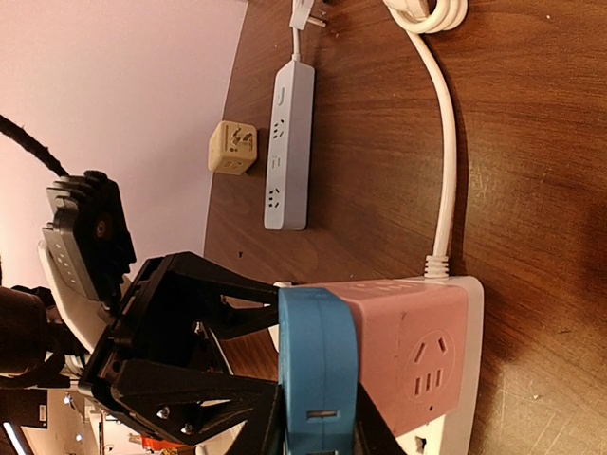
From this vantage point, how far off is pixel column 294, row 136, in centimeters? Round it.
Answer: ~30 cm
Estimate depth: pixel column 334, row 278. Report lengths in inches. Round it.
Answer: ~10 in
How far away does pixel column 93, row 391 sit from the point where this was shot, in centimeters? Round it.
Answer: ~11 cm
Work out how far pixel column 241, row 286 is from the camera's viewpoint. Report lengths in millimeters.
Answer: ~168 mm
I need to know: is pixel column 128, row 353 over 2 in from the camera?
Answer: Yes
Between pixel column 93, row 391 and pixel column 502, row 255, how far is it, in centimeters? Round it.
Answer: ~21 cm
